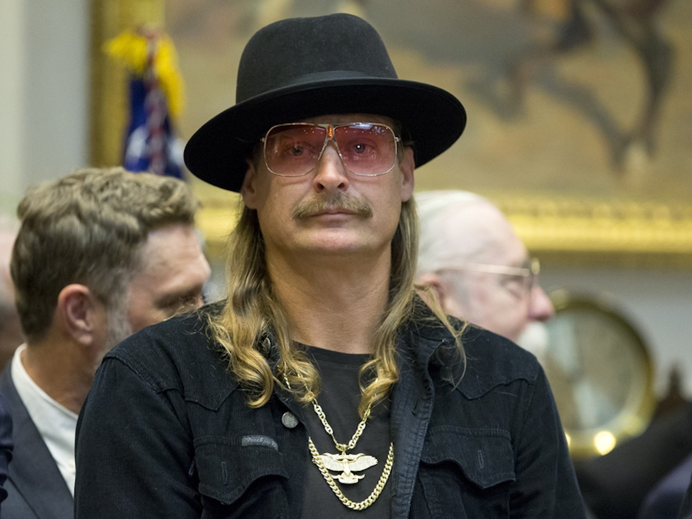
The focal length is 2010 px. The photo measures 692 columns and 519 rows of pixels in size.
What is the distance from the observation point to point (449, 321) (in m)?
4.83

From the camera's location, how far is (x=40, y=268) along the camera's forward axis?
214 inches

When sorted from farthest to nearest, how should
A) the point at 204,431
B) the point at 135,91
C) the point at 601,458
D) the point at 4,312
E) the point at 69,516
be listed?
1. the point at 135,91
2. the point at 601,458
3. the point at 4,312
4. the point at 69,516
5. the point at 204,431

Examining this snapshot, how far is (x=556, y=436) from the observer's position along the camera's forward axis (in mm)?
4589

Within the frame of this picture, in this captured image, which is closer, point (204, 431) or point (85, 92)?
point (204, 431)

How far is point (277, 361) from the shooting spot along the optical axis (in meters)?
4.30

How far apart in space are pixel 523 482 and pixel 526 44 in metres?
7.65

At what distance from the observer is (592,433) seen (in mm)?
11508

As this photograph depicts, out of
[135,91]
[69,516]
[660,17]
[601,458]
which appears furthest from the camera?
[660,17]

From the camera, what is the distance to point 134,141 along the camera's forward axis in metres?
10.0

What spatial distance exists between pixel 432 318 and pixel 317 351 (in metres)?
0.41

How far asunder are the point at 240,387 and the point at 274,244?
0.51 meters

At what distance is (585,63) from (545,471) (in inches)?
307

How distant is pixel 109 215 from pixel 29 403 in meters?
0.56

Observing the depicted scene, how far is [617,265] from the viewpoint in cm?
1184

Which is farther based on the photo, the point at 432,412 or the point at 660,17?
the point at 660,17

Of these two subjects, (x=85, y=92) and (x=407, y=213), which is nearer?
(x=407, y=213)

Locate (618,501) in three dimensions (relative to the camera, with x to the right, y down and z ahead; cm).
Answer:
(109, 97, 808)

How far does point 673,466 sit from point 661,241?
3.90m

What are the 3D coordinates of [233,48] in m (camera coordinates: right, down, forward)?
(-0.61, -1.14, 10.88)

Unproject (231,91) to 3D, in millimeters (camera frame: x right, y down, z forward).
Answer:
(-618, -911, 10880)

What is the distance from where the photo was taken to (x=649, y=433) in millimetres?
8335

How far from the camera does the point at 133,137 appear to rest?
33.0 ft
